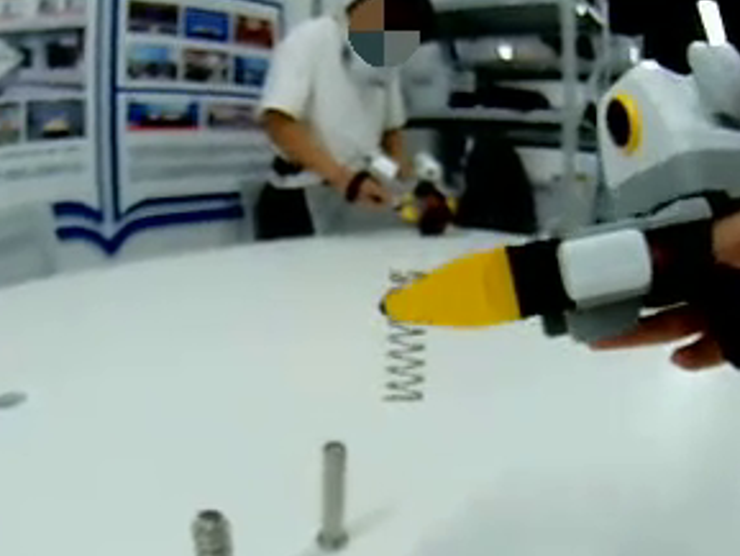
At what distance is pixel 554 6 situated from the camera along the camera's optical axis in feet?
6.999

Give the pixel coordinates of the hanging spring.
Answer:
[403,349]

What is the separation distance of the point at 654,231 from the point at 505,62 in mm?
4076

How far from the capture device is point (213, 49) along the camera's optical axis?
240.2 centimetres

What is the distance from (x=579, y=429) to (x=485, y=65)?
390.0 cm

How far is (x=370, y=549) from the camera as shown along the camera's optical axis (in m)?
0.254

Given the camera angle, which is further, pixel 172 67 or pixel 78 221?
pixel 172 67

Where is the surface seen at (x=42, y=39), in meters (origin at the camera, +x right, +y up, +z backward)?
(-1.257, 1.029, -1.757)

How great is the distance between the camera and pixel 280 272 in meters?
0.981

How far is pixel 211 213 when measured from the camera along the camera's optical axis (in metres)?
2.567

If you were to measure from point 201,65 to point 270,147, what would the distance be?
23.36 inches

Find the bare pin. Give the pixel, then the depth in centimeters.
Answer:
(336, 498), 25.0 centimeters

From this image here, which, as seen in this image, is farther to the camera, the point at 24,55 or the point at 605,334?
the point at 24,55

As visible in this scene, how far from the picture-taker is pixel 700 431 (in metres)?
0.403

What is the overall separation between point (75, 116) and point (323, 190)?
3.916ft

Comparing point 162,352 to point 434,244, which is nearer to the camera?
point 162,352

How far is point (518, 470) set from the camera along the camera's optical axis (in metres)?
0.340

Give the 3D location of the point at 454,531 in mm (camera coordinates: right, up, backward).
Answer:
(49, -136, -272)

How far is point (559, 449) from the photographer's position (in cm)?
37.1
